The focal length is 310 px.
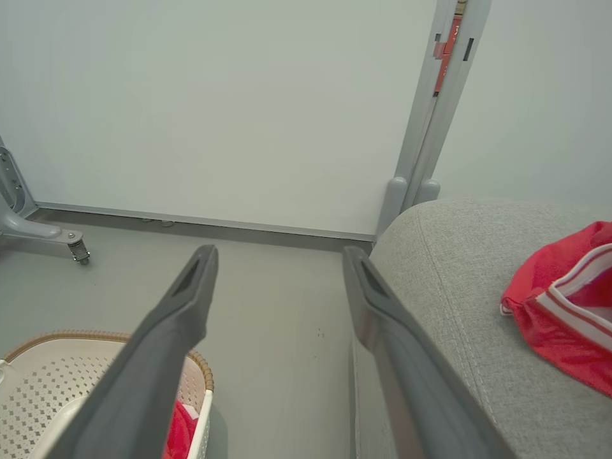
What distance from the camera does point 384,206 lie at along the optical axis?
72.6 cm

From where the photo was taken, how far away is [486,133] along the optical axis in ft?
2.069

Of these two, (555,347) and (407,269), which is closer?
(555,347)

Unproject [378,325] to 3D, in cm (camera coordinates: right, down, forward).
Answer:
(1.8, 2.4, 8.1)

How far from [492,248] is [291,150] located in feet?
1.467

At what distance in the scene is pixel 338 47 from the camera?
1.821 ft

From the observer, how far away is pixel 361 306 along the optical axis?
0.088 m

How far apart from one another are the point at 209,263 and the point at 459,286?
0.860ft

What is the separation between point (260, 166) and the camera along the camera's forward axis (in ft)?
2.268

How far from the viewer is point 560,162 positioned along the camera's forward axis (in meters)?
0.654

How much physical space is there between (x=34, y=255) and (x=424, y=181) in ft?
3.175

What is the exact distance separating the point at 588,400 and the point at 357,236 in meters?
0.597

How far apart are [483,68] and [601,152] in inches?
11.66

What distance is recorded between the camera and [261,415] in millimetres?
491

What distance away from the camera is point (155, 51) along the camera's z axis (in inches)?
22.07

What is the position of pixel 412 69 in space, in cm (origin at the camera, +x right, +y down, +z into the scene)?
(18.8, -28.3, 57.3)

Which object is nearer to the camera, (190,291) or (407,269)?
(190,291)

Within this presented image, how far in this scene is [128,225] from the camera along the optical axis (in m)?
0.859

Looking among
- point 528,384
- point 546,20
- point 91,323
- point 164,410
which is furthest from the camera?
point 91,323

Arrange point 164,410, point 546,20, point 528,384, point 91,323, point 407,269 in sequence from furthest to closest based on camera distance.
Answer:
point 91,323
point 546,20
point 407,269
point 528,384
point 164,410

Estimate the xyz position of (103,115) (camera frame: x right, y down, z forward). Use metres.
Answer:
(-0.444, -0.253, 0.634)

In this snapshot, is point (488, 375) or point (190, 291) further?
point (488, 375)

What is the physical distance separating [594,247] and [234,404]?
496mm
